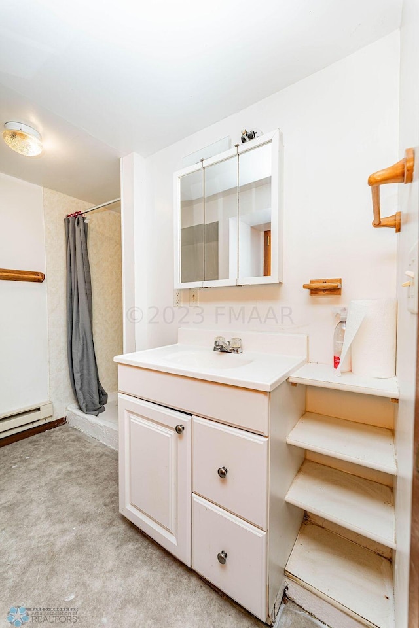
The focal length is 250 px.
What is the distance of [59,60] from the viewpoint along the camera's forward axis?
1.04m

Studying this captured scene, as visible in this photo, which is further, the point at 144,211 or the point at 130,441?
the point at 144,211

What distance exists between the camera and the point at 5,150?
5.29 feet

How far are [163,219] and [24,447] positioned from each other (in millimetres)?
1990

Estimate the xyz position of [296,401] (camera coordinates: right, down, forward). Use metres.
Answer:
(0.35, 0.36, 1.00)

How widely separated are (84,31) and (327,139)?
3.44 ft

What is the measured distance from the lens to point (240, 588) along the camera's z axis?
2.65 feet

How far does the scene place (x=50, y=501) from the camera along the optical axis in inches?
52.9

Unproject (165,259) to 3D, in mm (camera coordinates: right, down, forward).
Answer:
(-300, -371, 1670)

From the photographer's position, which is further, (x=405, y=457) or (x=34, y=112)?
(x=34, y=112)

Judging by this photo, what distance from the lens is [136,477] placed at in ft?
3.62

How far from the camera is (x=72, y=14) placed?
873 mm

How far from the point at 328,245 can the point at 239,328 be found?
23.2 inches

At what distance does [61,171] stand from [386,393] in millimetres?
2403

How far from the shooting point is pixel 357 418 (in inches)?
40.6

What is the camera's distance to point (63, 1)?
83 centimetres

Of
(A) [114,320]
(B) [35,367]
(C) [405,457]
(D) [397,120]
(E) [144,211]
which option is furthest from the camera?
(A) [114,320]

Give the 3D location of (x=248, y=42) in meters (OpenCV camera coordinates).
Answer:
(0.16, -1.09, 0.99)

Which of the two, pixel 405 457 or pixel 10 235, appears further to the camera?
pixel 10 235

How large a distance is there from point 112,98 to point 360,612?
90.4 inches

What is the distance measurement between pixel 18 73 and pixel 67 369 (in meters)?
2.07

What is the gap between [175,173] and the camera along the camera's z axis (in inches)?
59.2

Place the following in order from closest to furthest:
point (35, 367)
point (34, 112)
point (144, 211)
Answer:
1. point (34, 112)
2. point (144, 211)
3. point (35, 367)
